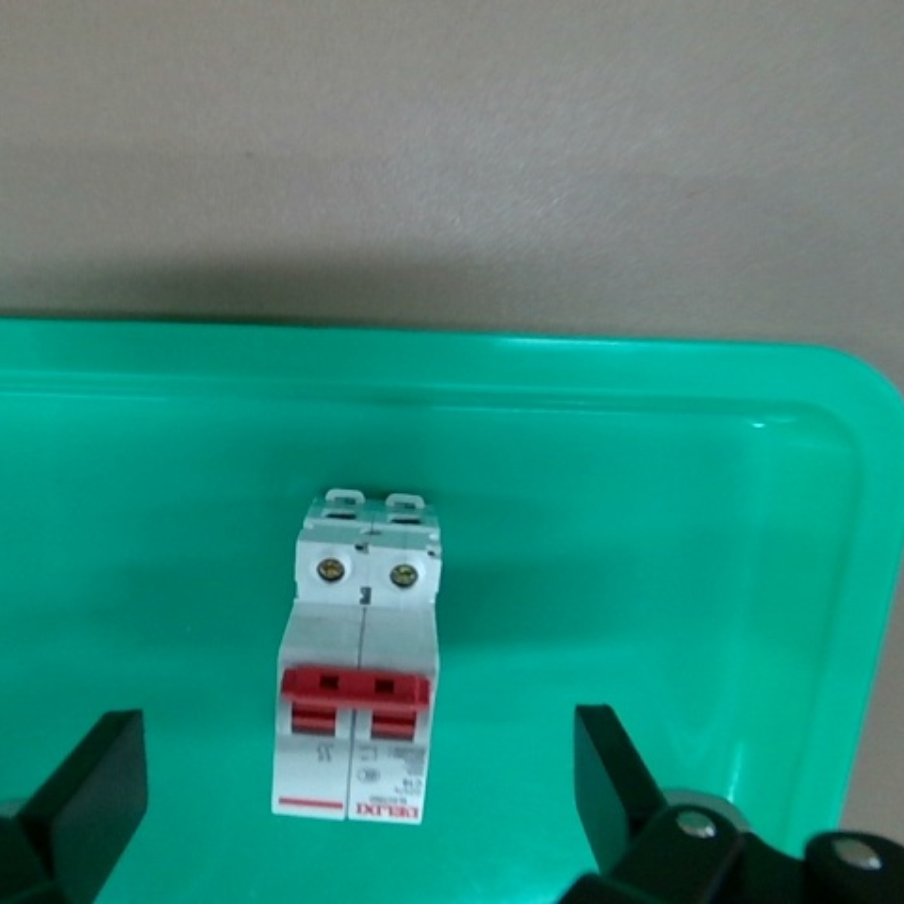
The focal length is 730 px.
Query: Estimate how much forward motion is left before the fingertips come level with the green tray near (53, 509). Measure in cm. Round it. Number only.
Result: 6
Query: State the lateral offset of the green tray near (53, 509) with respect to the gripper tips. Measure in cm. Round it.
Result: left: 9
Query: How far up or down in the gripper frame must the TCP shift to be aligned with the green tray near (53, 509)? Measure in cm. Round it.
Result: up: 4
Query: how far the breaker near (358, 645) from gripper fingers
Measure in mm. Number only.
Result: 17
